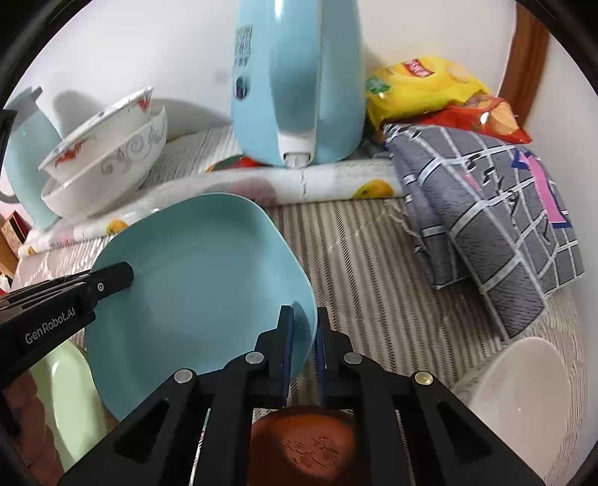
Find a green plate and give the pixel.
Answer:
(64, 389)

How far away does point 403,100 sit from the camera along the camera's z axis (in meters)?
0.201

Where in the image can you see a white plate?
(519, 396)

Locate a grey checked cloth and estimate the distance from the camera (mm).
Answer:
(494, 212), 117 mm

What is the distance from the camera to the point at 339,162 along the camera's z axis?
19.2 cm

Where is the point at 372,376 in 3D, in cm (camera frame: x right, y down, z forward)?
(2.3, 4.1, 6.7)

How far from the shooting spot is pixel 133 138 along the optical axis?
6.01 inches

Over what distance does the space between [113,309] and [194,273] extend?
72mm

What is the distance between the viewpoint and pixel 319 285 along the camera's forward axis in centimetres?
16.0

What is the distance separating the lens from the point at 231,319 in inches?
5.63

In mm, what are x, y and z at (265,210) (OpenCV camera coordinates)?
(-33, -38, 195)

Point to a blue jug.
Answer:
[22, 157]

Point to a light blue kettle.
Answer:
(299, 83)

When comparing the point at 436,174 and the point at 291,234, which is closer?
the point at 436,174

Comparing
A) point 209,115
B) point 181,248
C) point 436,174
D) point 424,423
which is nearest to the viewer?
point 424,423

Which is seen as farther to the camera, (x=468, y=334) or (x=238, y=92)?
(x=238, y=92)

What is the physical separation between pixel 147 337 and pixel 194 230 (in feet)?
0.290

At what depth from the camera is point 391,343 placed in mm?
137

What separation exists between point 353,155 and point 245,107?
119 mm

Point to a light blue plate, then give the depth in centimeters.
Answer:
(202, 279), 15.4 centimeters

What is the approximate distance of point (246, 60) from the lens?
0.451 ft

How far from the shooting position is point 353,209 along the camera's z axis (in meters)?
0.196

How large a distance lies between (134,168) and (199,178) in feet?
0.244
